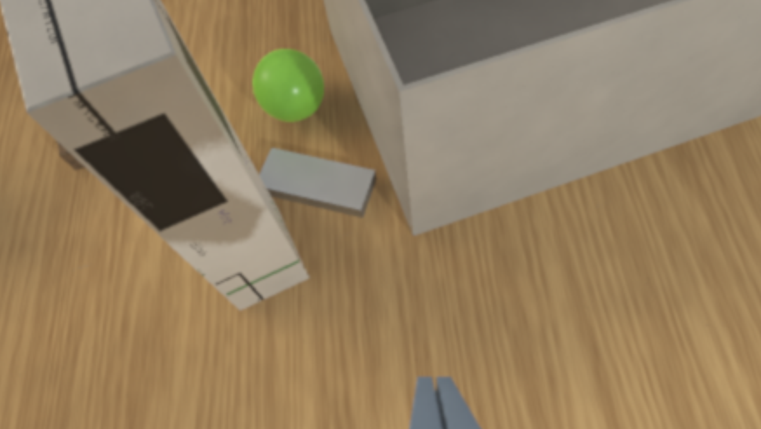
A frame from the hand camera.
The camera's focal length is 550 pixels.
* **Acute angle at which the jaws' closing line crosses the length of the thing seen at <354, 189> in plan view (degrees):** 17
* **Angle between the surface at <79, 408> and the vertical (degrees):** 90
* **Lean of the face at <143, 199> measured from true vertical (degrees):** 0
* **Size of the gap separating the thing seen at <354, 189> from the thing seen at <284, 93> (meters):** 0.019
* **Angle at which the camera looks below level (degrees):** 62
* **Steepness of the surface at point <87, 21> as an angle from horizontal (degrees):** 0
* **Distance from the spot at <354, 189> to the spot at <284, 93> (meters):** 0.070
